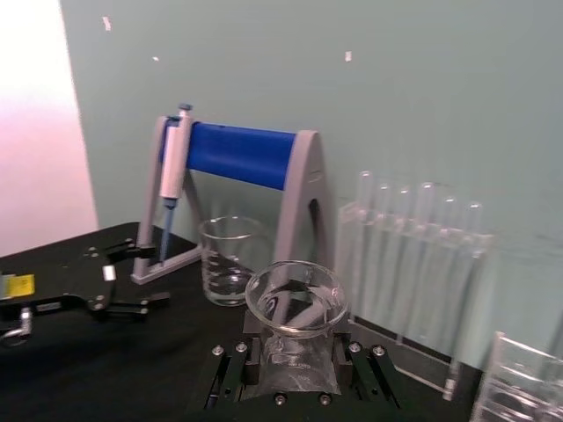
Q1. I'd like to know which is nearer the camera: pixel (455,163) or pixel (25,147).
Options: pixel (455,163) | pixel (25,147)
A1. pixel (455,163)

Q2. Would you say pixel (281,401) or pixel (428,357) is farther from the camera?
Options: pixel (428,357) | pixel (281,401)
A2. pixel (428,357)

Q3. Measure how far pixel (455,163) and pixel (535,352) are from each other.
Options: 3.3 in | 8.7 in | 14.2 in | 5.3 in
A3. 8.7 in

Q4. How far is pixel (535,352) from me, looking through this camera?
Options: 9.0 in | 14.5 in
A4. 14.5 in

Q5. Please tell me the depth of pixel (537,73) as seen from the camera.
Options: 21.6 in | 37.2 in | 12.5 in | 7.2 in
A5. 12.5 in

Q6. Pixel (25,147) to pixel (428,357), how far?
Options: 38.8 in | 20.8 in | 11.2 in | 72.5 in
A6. 38.8 in

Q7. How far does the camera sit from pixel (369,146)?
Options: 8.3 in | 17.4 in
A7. 17.4 in

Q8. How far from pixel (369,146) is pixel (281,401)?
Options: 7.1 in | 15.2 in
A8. 15.2 in

